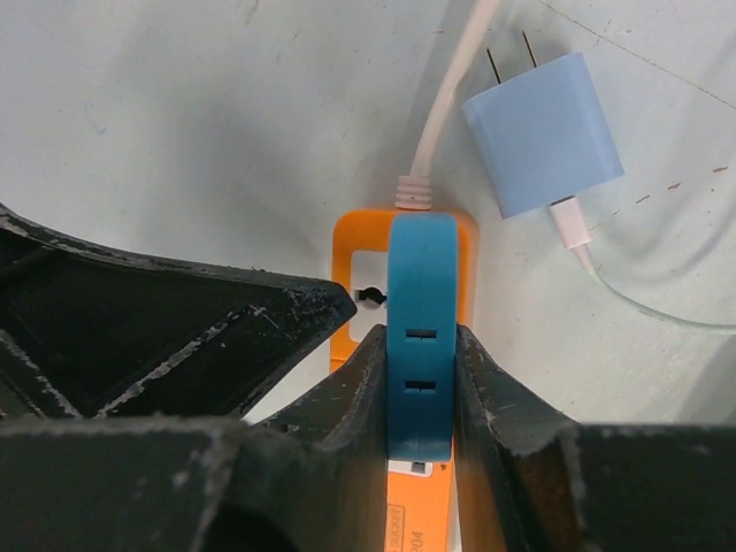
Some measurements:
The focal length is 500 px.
Query: If this photo were flipped top-to-bottom, would the light blue plug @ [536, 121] appear to the right or left of the orange power strip?
a: right
b: left
Result: a
Query: If a hand at the photo's centre reaches for the light blue plug, does it go right or left?
a: right
b: left
Result: a
Query: Suppose the wrist-camera picture is spun 180 degrees. Of the orange power strip or the light blue plug, which ends up closer to the image's top?
a: the orange power strip
b: the light blue plug
Result: a
